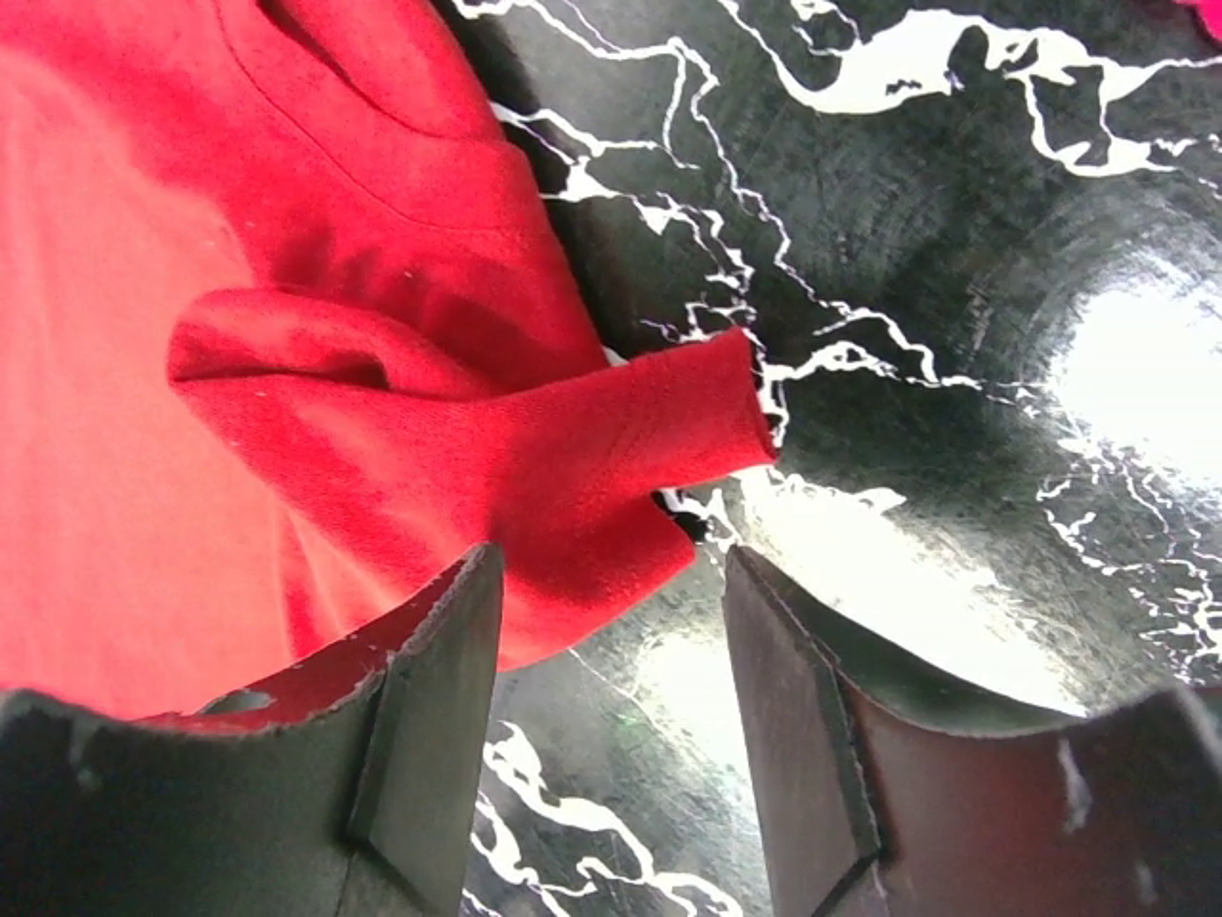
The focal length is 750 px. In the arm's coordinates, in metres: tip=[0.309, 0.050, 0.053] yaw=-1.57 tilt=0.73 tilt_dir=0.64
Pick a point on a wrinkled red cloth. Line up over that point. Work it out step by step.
Wrinkled red cloth: at (281, 199)
Where the gripper would land: (695, 496)
Error right in the image ≈ -0.113 m
Error up in the image ≈ 0.072 m
Image right, in the arm's axes = (cos(yaw), sin(yaw)) = (cos(-1.57), sin(-1.57)) = (0.001, -1.000)
Image up, in the arm's axes = (-sin(yaw), cos(yaw)) = (1.000, 0.001)
Move = error right × image right + error up × image up = -0.113 × (0.001, -1.000) + 0.072 × (1.000, 0.001) = (0.072, 0.113) m
New position = tip + move = (0.309, 0.050) + (0.072, 0.113) = (0.381, 0.163) m
Distance to move = √(0.072² + 0.113²) = 0.134 m
Lined up already (within 0.02 m)? 0.134 ≥ 0.02, so no
